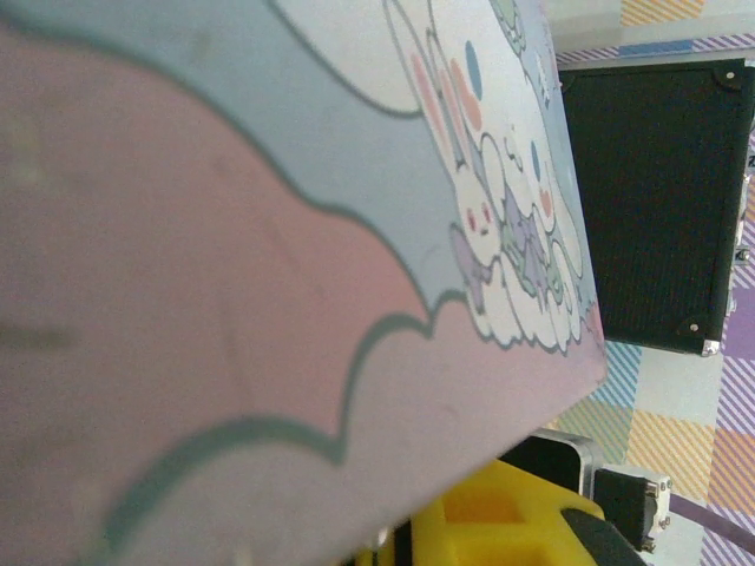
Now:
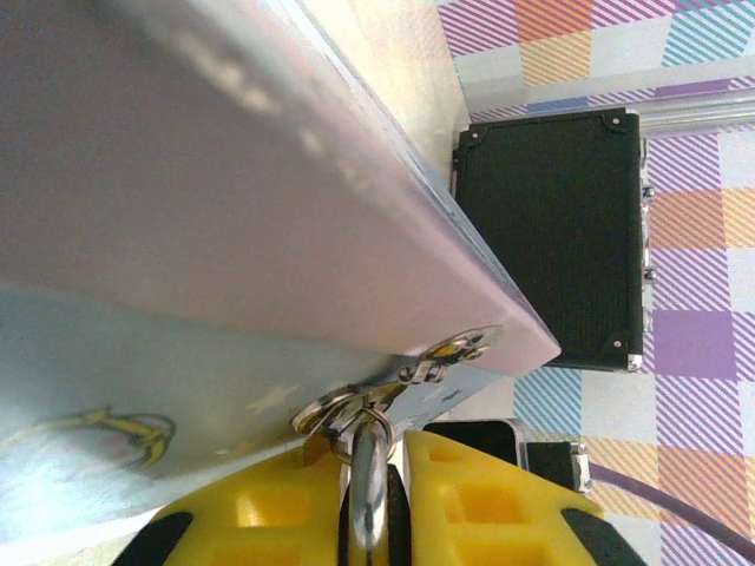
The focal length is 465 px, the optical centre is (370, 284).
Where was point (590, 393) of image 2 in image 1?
[649, 367]
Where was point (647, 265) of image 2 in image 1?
[739, 244]
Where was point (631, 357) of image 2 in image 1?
[708, 343]
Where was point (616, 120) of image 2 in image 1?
[730, 75]
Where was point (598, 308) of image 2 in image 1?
[677, 286]
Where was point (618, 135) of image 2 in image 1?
[730, 92]
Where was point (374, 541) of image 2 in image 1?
moved
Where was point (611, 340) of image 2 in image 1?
[688, 322]
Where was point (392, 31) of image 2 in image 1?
out of view
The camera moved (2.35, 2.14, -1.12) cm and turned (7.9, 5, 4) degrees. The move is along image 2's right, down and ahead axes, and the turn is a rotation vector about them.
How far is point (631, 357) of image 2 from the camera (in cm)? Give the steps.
Match in image 1: (708, 343)
Lens distortion: small
With the camera's turn undone = (708, 343) rotated by (-7.9, -5, -4) degrees = (662, 382)
Parallax in x = 662 − 631 = 31 px
Pixels from centre = 662 − 370 = 292 px
Depth = (focal length × move right − pixels from centre × move ahead) ÷ parallax = (465 × 2.35 − 292 × (-1.12)) ÷ 31 = (1092.75 − (-327.04)) ÷ 31 = 1419.79 ÷ 31 = 45.8 cm
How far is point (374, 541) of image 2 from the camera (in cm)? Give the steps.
Match in image 1: it moved, so can't triangulate
Estimated depth ≈ 5.9 cm
